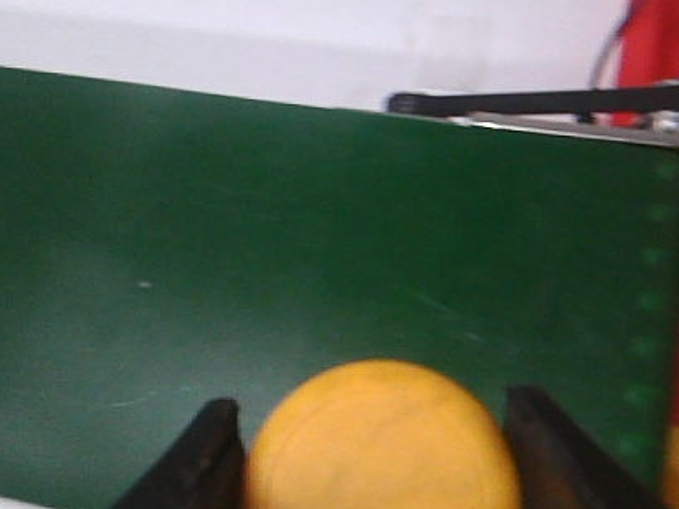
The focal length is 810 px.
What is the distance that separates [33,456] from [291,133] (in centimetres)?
13.4

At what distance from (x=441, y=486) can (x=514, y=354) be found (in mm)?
147

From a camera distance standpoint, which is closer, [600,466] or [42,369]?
[600,466]

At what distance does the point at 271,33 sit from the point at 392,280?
18.1 cm

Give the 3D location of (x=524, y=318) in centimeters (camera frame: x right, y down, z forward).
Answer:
(5.7, 1.9, 24.8)

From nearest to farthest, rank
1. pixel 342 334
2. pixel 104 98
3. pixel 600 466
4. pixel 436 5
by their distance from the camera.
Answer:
pixel 600 466 < pixel 342 334 < pixel 104 98 < pixel 436 5

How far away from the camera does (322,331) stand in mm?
258

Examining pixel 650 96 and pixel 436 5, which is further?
pixel 436 5

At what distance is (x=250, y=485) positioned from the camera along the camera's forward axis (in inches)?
3.98

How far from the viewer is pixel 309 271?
0.266 meters

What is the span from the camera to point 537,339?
0.804 ft

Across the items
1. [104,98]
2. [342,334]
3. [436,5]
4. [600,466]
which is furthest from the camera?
[436,5]

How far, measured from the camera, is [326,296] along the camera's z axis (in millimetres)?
262

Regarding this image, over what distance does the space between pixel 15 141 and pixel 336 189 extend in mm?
123

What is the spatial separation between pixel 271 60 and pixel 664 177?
0.652 feet

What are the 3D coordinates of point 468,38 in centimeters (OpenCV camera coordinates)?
(6.0, -10.0, 37.2)

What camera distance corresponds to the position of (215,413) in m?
0.107

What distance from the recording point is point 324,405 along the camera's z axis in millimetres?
109

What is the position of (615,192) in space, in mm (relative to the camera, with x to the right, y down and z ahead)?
(88, -20, 258)

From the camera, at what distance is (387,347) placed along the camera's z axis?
9.93 inches

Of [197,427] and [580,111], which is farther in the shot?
[580,111]

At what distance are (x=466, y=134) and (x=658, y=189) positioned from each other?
2.52 inches

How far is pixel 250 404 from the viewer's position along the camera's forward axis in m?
0.253
